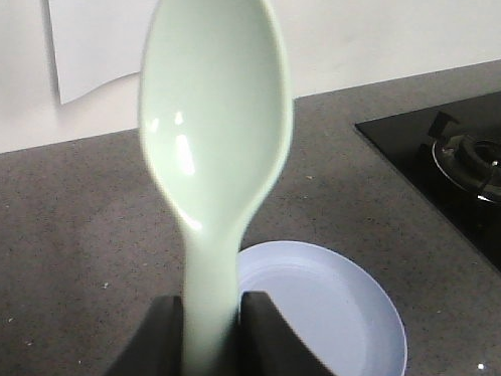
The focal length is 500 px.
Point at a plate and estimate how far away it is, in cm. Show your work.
Position in the image: (345, 319)
Edges: (260, 244), (405, 370)
Size in the image = sqrt((405 - 260)^2 + (370 - 244)^2) = 192 px
Physical size ≈ 20.7 cm
Distance = focal length * physical size / size in the image = 500 * 20.7 / 192 = 53.9 cm
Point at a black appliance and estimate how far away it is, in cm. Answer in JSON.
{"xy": [468, 153], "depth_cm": 78.1}
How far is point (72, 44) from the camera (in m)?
0.603
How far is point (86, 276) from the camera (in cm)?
59.0
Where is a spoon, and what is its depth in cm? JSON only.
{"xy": [215, 103], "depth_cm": 13.5}
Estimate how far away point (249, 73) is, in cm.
13.5
